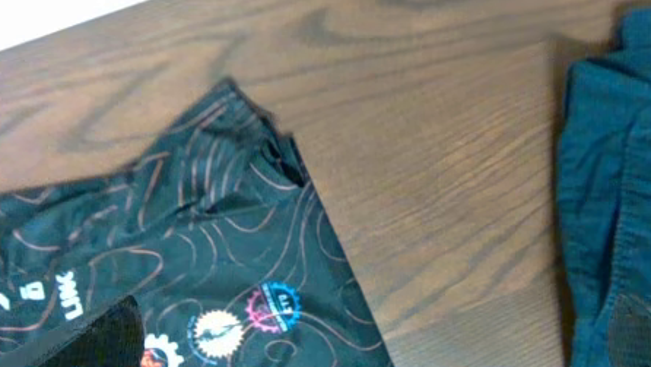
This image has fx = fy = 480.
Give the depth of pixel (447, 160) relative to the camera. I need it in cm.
40 cm
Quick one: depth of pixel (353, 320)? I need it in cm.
39 cm
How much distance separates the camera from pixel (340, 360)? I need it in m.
0.39 m
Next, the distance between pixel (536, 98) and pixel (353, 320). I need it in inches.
10 in
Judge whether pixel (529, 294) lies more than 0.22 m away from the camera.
Yes
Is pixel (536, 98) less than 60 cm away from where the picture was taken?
Yes
